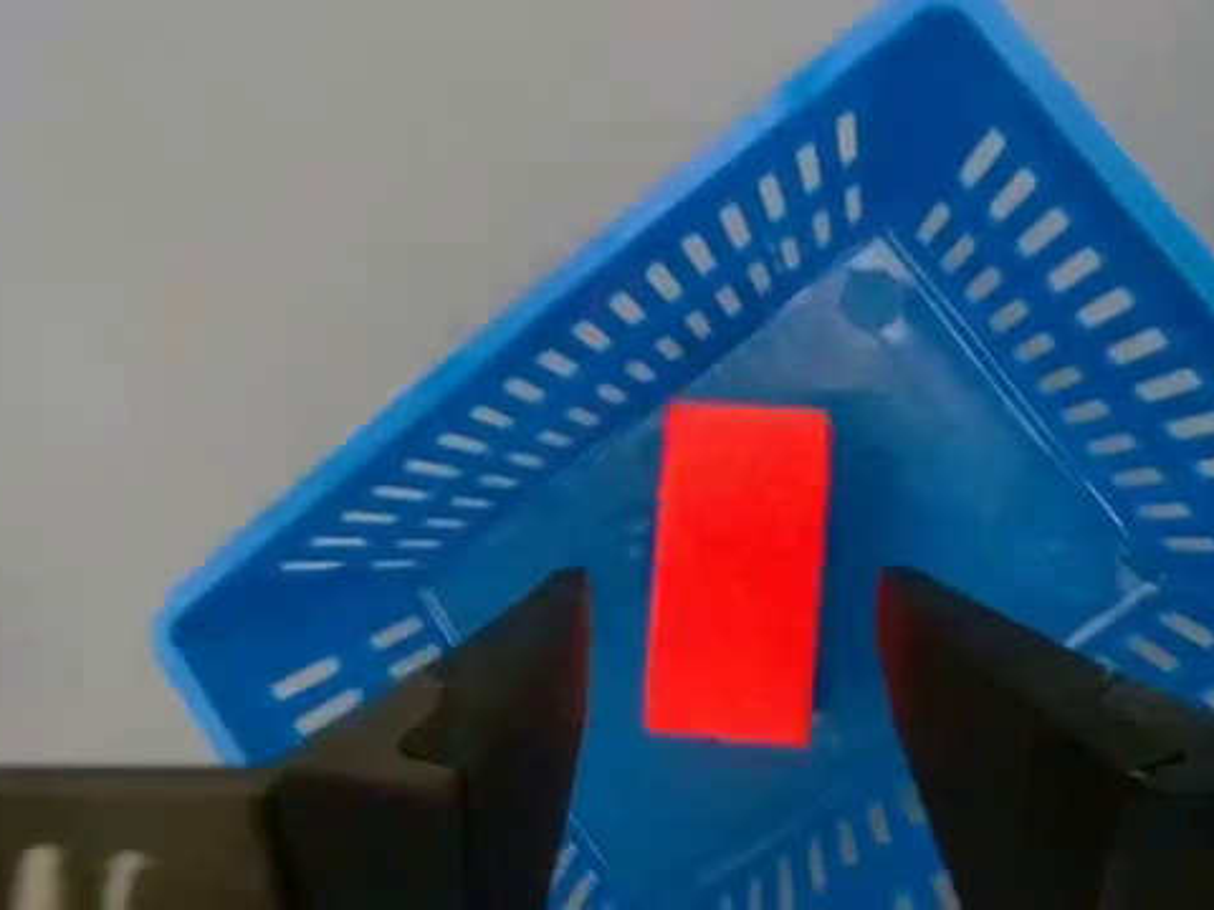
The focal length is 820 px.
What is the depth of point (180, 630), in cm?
13.4
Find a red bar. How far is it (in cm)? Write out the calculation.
Location: (737, 575)
Endpoints: (653, 567), (820, 579)
Size in the image = sqrt((820 - 653)^2 + (579 - 567)^2) = 167 px
Physical size: about 2.8 cm
Depth = focal length * physical size / size in the image = 820 * 2.8 / 167 = 13.7 cm
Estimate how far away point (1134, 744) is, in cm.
6.0
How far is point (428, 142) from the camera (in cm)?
19.4
